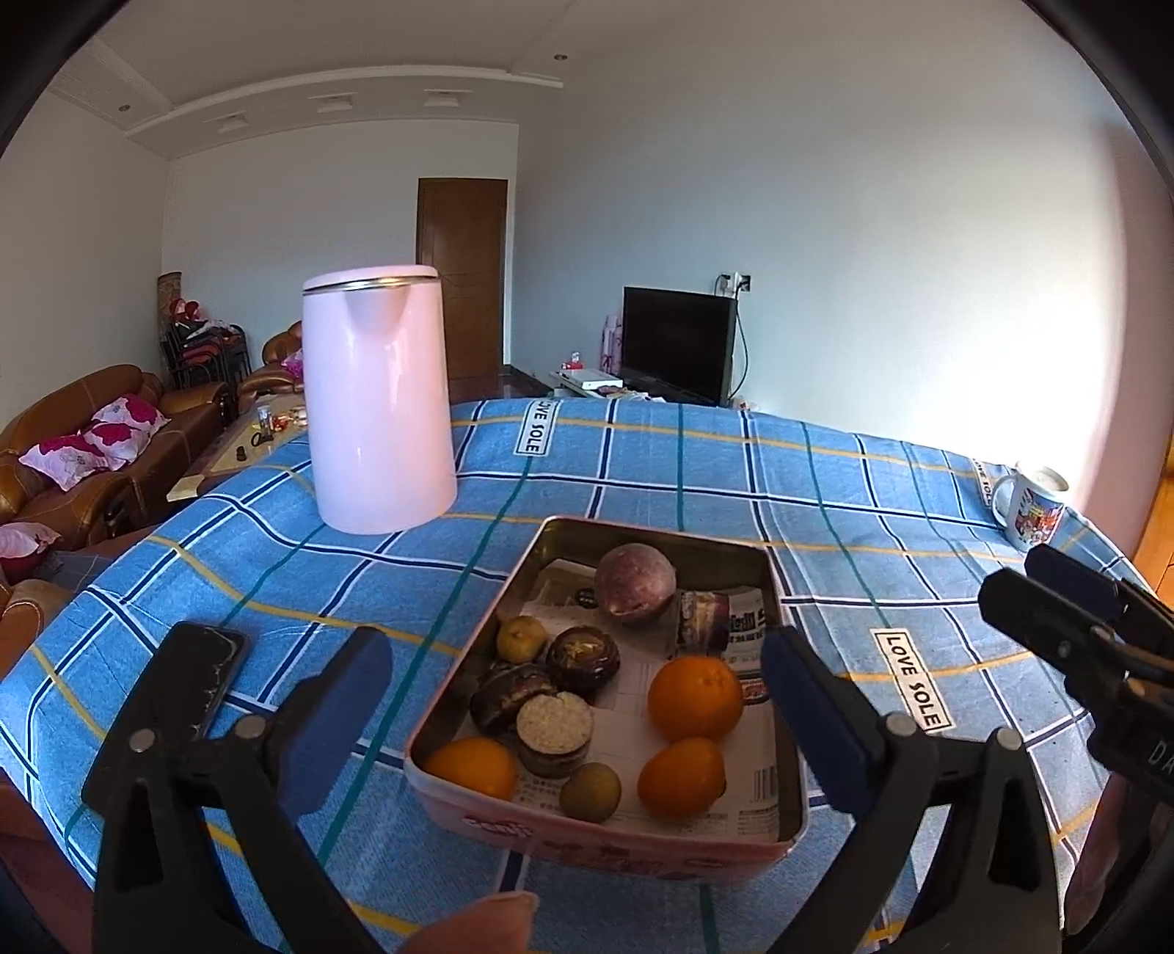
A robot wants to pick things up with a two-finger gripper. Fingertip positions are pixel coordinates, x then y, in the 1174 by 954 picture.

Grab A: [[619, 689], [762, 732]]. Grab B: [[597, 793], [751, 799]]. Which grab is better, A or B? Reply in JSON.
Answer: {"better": "A", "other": "blocked"}

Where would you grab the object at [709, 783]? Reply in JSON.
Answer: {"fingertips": [[646, 682], [719, 826]]}

